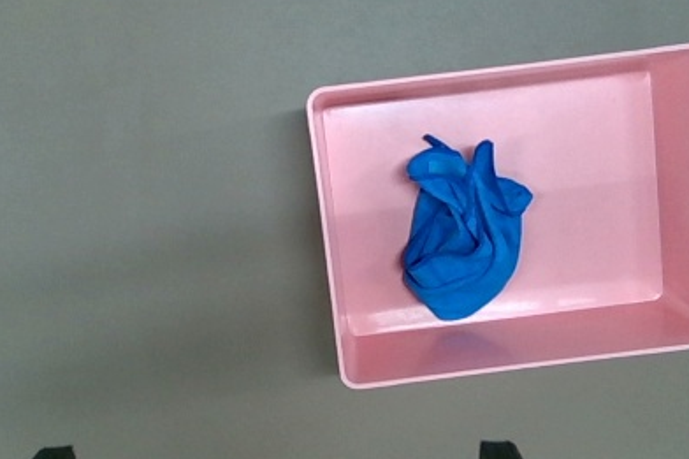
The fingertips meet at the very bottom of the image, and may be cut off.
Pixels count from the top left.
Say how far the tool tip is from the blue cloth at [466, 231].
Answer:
44 centimeters
